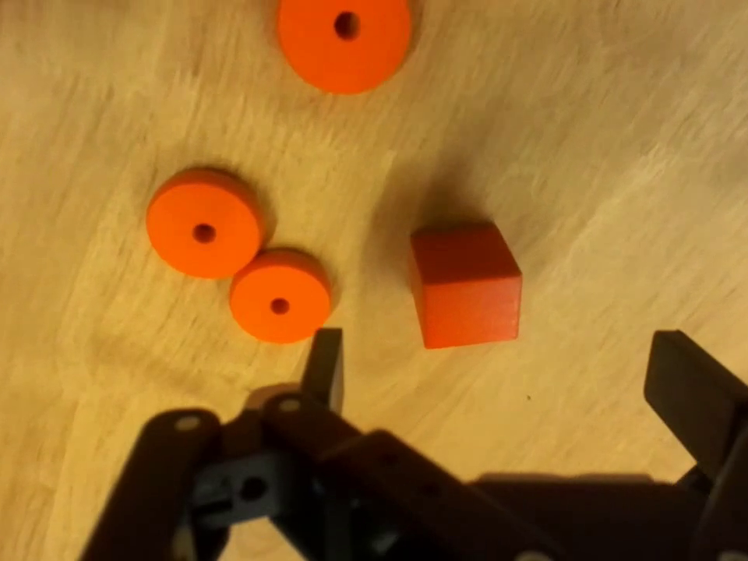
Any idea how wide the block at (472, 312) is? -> Approx. 3.4 centimeters
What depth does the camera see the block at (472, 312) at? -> Approx. 18.3 centimeters
